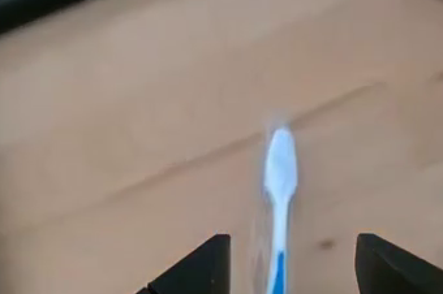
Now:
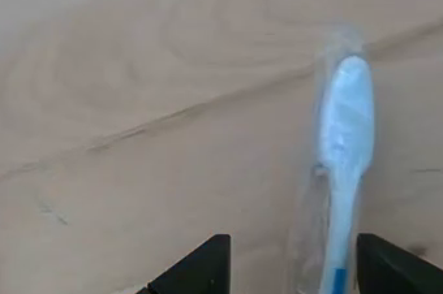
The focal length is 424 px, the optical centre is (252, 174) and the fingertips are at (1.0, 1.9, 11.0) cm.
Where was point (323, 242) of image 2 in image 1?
[270, 240]
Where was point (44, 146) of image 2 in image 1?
[73, 199]
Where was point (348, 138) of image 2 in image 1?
[280, 177]
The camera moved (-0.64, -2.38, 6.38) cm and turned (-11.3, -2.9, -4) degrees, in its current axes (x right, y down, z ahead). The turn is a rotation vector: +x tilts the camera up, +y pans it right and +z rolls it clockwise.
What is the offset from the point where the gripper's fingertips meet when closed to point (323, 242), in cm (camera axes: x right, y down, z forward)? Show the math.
Match in image 1: (270, 240)
Lens distortion: small
Corrected for the turn = (270, 240) rotated by (11.3, 2.9, 4) degrees = (290, 158)
Shift in y = 158 - 242 = -84 px
Pixels from centre = 158 - 174 = -16 px
Depth = (focal length * move down - pixels from centre * move ahead) / shift = (424 * (-2.38) - (-16) * 6.38) / (-84) = (-1009.12 - (-102.08)) / (-84) = -907.04 / (-84) = 10.8 cm
Right of the camera = (x - centre x) * depth / focal length = (323 - 252) * 10.8 / 424 = 1.8 cm
Down from the camera = (y - centre y) * depth / focal length = (242 - 174) * 10.8 / 424 = 1.7 cm
Offset = (right, down, depth) - fingertips = (1.8, 1.7, 10.8) - (1.0, 1.9, 11.0) = (0.8, -0.2, -0.2) cm
Between the fingers? yes
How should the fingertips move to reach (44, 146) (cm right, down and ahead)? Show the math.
Match in image 1: (73, 199)
Lens distortion: small
Corrected for the turn = (73, 199) rotated by (11.3, 2.9, 4) degrees = (98, 104)
Shift in x = 98 - 44 = 54 px
Pixels from centre = 98 - 252 = -154 px
Depth = (focal length * move right - pixels from centre * move ahead) / shift = (424 * (-0.64) - (-154) * 6.38) / 54 = (-271.36 - (-982.52)) / 54 = 711.16 / 54 = 13.2 cm
Right of the camera = (x - centre x) * depth / focal length = (44 - 252) * 13.2 / 424 = -6.5 cm
Down from the camera = (y - centre y) * depth / focal length = (146 - 174) * 13.2 / 424 = -0.9 cm
Offset = (right, down, depth) - fingertips = (-6.5, -0.9, 13.2) - (1.0, 1.9, 11.0) = (-7.5, -2.8, 2.2) cm
Between the fingers? no
